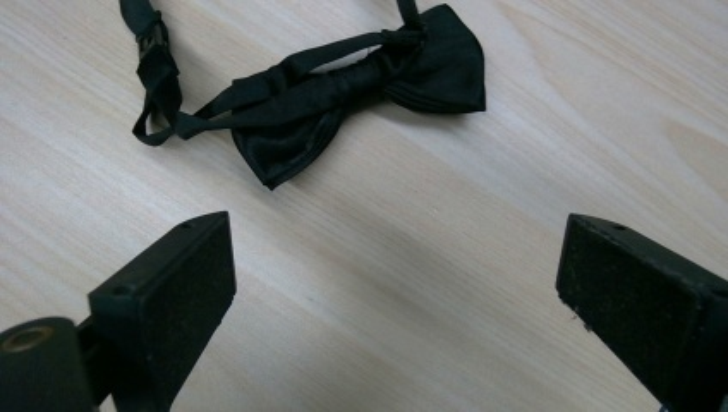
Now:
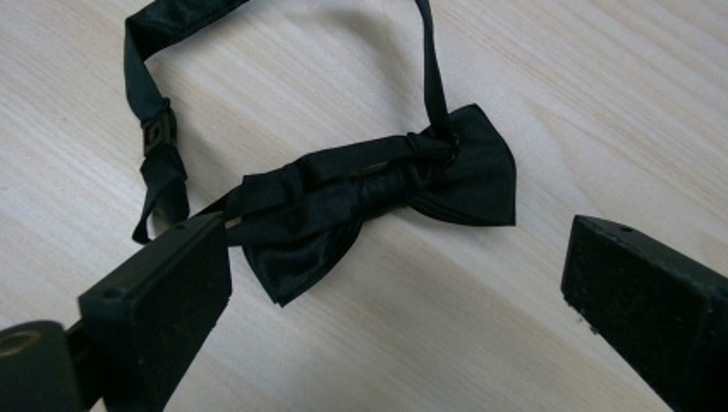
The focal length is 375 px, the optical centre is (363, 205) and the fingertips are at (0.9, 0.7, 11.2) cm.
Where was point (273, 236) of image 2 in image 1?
[260, 122]
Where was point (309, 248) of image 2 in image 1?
[295, 136]
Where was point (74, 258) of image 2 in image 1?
[82, 165]
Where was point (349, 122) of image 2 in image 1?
[328, 29]
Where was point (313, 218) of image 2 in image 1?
[296, 107]
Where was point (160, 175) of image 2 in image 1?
[155, 73]
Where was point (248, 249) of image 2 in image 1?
[237, 135]
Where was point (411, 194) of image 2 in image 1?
[386, 84]
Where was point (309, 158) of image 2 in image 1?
[291, 59]
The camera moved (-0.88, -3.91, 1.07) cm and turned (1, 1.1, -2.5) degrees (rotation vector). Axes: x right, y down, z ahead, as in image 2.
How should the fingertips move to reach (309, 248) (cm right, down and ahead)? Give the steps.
Match in image 1: (295, 136)
Lens distortion: small
Corrected for the turn = (295, 136) rotated by (-1, -1.1, 2.5) degrees = (291, 139)
Disparity in y = 139 - 248 = -109 px
Pixels from centre = 139 - 205 = -66 px
Depth = (focal length × move down - pixels from centre × move ahead) / disparity = (375 × (-3.91) - (-66) × 1.07) / (-109) = (-1466.25 - (-70.62)) / (-109) = -1395.63 / (-109) = 12.8 cm
Right of the camera = (x - centre x) × depth / focal length = (309 - 363) × 12.8 / 375 = -1.8 cm
Down from the camera = (y - centre y) × depth / focal length = (248 - 205) × 12.8 / 375 = 1.5 cm
Offset = (right, down, depth) - fingertips = (-1.8, 1.5, 12.8) - (0.9, 0.7, 11.2) = (-2.7, 0.8, 1.6) cm
Between the fingers? maybe
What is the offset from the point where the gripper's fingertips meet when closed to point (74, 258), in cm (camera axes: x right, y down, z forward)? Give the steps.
Match in image 1: (82, 165)
Lens distortion: small
Corrected for the turn = (82, 165) rotated by (-1, -1.1, 2.5) degrees = (73, 159)
Disparity in y = 159 - 258 = -99 px
Pixels from centre = 159 - 205 = -46 px
Depth = (focal length × move down - pixels from centre × move ahead) / disparity = (375 × (-3.91) - (-46) × 1.07) / (-99) = (-1466.25 - (-49.22)) / (-99) = -1417.03 / (-99) = 14.3 cm
Right of the camera = (x - centre x) × depth / focal length = (74 - 363) × 14.3 / 375 = -11.0 cm
Down from the camera = (y - centre y) × depth / focal length = (258 - 205) × 14.3 / 375 = 2.0 cm
Offset = (right, down, depth) - fingertips = (-11.0, 2.0, 14.3) - (0.9, 0.7, 11.2) = (-11.9, 1.3, 3.1) cm
Between the fingers? no
